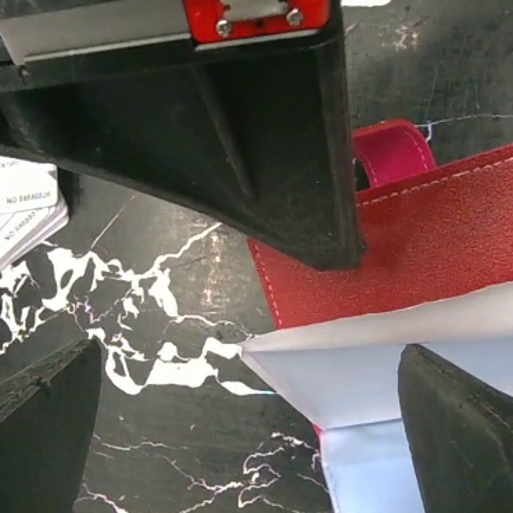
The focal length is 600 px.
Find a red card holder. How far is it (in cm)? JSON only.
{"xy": [484, 221], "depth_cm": 17.5}
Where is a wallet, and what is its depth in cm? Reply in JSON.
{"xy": [488, 280], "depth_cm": 17.6}
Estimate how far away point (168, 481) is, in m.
0.240
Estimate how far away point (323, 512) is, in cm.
21.4
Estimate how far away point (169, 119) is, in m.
0.125
